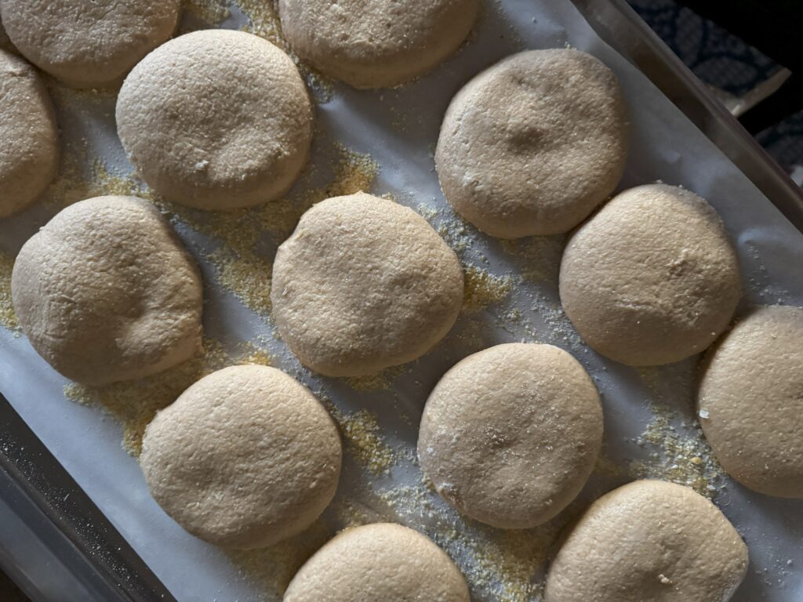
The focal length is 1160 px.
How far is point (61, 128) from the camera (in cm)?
54.7
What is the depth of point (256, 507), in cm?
51.6
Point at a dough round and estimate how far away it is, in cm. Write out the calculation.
Position in the image: (242, 457)
Edge pixels: (141, 463), (340, 452)
Span in the image = √((340 - 141)² + (463 - 452)²) = 199 px
True span ≈ 8.9 cm
Distance from the camera = focal length · true span / span in the image = 1160 · 8.9 / 199 = 51.9 cm
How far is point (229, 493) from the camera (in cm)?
51.7
